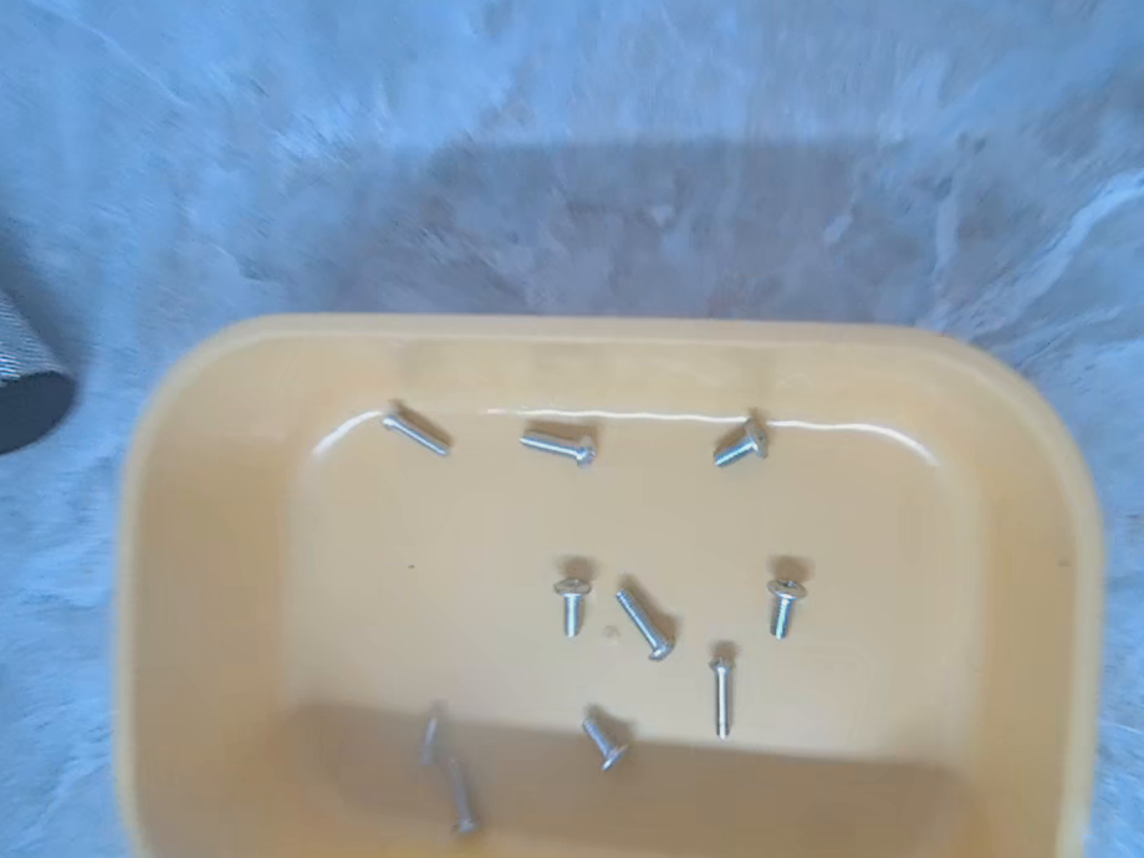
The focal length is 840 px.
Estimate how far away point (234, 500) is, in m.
0.257
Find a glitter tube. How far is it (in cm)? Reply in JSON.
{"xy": [13, 397], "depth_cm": 27.6}
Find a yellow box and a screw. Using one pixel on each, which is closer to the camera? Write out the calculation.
Yellow box: pixel (336, 567), depth ≈ 28.2 cm
Screw: pixel (741, 443), depth ≈ 25.2 cm
Compare the depths: 25.2 < 28.2
Closer to the camera: screw
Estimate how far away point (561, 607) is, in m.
0.268
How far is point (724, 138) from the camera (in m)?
0.257
